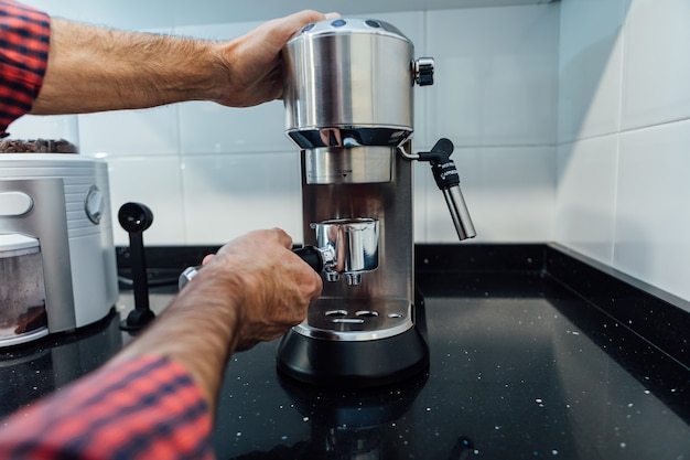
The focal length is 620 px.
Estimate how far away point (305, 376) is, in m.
0.506
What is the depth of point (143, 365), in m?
0.307
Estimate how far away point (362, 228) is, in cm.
49.9
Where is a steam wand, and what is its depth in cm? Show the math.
Location: (448, 184)
Endpoints: (432, 147), (471, 237)
Size in the image = √((471 − 432)² + (237 − 147)²) = 98 px
True size ≈ 8.3 cm
Distance from the camera = focal length × true size ÷ size in the image = 620 × 8.3 ÷ 98 = 52.5 cm
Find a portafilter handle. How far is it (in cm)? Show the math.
Location: (303, 253)
Endpoints: (179, 278), (332, 255)
Size in the image = √((332 − 179)² + (278 − 255)²) = 155 px
True size ≈ 12.3 cm
Distance from the camera = focal length × true size ÷ size in the image = 620 × 12.3 ÷ 155 = 49.2 cm
